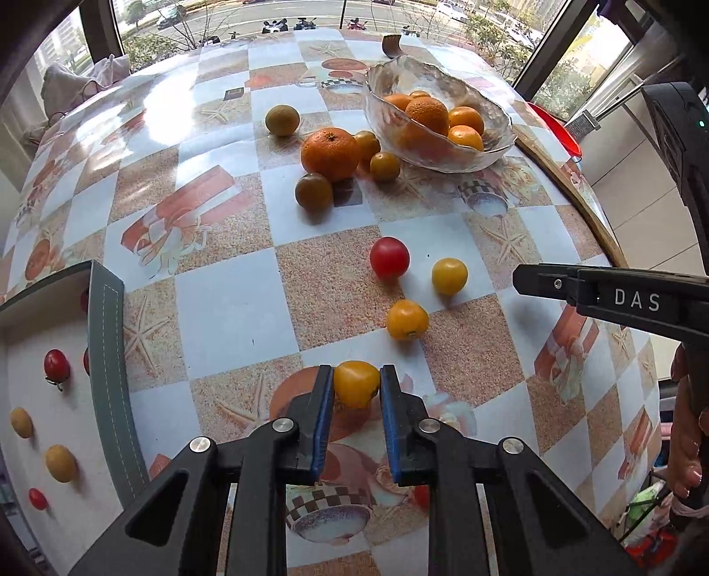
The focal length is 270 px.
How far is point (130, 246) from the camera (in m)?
0.139
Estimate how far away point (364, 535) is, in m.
0.115
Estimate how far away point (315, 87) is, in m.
0.208
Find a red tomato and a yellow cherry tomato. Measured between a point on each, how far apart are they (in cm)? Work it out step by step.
Red tomato: pixel (390, 258), depth ~ 14.4 cm
Yellow cherry tomato: pixel (407, 321), depth ~ 13.5 cm
Gap in the image plane ~ 3.3 cm
Depth gap = 14.4 - 13.5 = 0.9 cm
Total distance = sqrt(gap in the image plane**2 + depth gap**2) = sqrt(3.3**2 + 0.9**2) = 3.4 cm
